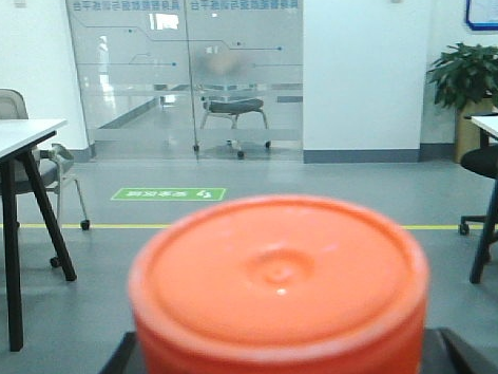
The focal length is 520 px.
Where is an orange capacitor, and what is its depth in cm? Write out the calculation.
Location: (281, 335)
Endpoints: (139, 344), (422, 344)
Span in the image = 422 - 139 = 283 px
True span ≈ 4.1 cm
Depth = focal length · true span / span in the image = 520 · 4.1 / 283 = 7.5 cm
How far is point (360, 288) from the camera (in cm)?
7.6
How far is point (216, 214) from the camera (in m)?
0.094
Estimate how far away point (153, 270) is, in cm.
8.2
